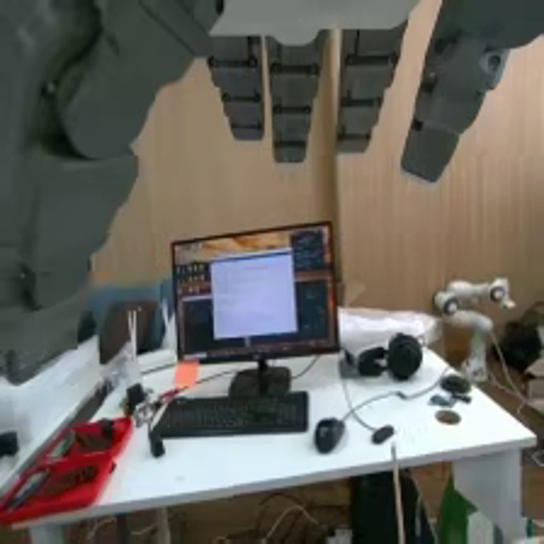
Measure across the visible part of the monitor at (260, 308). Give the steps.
Physical size ≈ 51.6 cm
Edge pixels: (175, 315), (335, 303)
Apparent size = sqrt((335 - 175)^2 + (315 - 303)^2) = 160 px
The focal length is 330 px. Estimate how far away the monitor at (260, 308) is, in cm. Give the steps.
Depth = focal length * physical size / apparent size = 330 * 51.6 / 160 = 106.4 cm
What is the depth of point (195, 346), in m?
1.078
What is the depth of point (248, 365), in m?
1.212
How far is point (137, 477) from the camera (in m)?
0.771
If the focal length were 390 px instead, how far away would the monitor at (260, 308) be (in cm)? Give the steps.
Depth = focal length * physical size / apparent size = 390 * 51.6 / 160 = 125.8 cm
